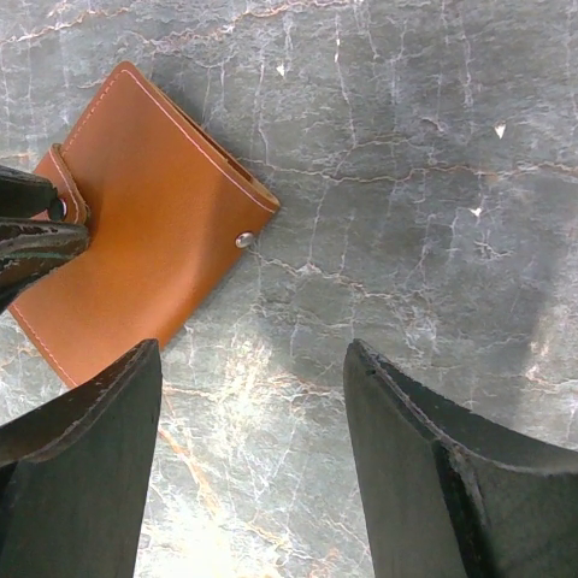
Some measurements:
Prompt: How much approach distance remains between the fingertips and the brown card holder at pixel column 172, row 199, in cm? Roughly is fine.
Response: 5 cm

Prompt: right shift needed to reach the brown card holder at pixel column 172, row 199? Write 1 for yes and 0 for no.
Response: 0

